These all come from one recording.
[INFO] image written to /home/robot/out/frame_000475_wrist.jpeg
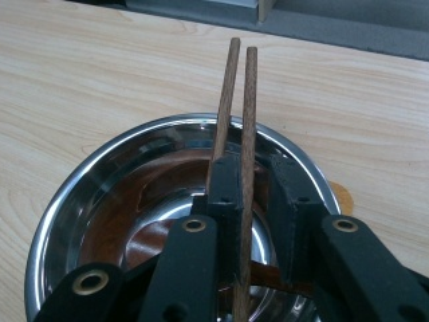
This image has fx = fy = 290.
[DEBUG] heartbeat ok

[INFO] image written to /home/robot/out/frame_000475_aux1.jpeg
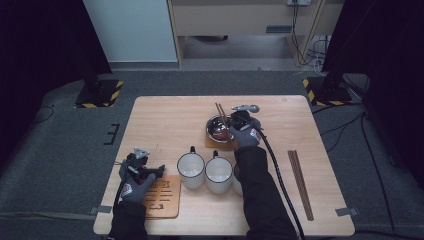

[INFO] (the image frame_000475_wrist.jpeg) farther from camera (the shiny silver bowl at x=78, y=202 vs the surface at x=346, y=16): surface at x=346, y=16
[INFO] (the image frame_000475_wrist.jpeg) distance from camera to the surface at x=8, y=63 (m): 0.31
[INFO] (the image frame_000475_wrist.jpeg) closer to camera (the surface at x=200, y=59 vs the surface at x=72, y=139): surface at x=72, y=139
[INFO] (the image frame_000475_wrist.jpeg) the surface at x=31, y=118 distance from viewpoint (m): 0.25
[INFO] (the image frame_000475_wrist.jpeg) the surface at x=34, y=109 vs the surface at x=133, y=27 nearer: surface at x=34, y=109
